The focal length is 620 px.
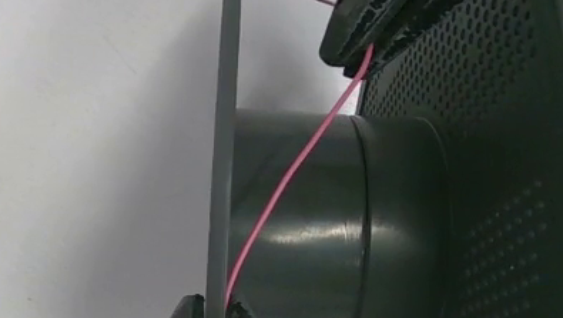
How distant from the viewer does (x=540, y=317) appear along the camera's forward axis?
124 mm

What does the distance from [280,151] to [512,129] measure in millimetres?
63

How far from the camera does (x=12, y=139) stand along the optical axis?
28.9 centimetres

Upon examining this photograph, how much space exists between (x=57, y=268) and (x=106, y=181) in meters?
0.05

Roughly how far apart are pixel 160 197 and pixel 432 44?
0.525ft

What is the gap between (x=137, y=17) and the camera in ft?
0.99

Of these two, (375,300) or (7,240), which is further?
(7,240)

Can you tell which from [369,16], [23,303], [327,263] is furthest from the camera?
[23,303]

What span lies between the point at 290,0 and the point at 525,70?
18.8 centimetres

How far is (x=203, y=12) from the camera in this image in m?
0.31

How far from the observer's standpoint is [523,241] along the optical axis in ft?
0.44

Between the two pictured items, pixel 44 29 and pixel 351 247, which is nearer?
pixel 351 247

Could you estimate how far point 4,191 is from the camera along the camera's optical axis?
28.7 centimetres

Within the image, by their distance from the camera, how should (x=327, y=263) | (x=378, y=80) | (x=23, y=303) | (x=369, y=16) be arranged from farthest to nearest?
(x=23, y=303) → (x=378, y=80) → (x=327, y=263) → (x=369, y=16)

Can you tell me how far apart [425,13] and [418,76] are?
0.192ft

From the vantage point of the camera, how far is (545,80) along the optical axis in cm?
13.3

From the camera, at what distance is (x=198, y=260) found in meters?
0.30

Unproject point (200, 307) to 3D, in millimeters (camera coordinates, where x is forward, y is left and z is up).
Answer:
(127, 17, -31)

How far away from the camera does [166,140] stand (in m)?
0.30

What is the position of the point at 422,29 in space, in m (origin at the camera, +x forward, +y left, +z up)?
(0.141, -0.030, 0.028)

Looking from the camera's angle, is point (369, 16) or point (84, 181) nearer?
point (369, 16)

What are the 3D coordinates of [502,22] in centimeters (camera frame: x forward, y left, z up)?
(15.2, -5.0, 3.1)

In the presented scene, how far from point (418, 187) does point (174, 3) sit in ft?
0.58
